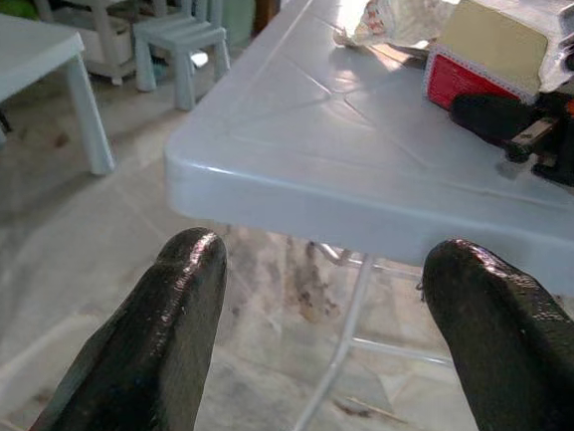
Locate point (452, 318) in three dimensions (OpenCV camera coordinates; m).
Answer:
(0.036, 0.023, 0.088)

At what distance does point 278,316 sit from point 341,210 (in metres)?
0.82

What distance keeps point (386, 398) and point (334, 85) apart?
779 millimetres

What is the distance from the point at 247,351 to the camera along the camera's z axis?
941mm

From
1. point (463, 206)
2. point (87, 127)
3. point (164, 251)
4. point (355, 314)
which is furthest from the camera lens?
point (87, 127)

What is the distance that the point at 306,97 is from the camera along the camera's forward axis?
0.32m

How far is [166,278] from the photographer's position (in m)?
0.07

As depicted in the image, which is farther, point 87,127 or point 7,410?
point 87,127

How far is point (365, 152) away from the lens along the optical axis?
0.862ft

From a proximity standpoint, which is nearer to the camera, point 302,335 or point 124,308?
point 124,308

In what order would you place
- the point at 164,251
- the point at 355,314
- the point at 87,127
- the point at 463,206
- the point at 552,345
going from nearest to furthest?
the point at 552,345
the point at 164,251
the point at 463,206
the point at 355,314
the point at 87,127

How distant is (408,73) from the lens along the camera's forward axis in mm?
376

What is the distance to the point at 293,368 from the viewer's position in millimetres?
921

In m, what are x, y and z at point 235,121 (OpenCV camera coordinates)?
(-0.034, -0.063, 0.273)

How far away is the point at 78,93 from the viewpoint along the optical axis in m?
1.16

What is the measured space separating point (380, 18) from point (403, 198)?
0.25 meters

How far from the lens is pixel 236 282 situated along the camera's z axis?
1076 mm

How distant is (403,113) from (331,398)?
74.6 cm

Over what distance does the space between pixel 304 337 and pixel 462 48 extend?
800 mm

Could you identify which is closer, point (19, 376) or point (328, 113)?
point (328, 113)

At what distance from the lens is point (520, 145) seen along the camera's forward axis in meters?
0.24

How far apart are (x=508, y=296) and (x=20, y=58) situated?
3.777ft

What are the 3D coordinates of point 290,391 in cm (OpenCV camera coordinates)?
(1.0, 38.6, 88.6)
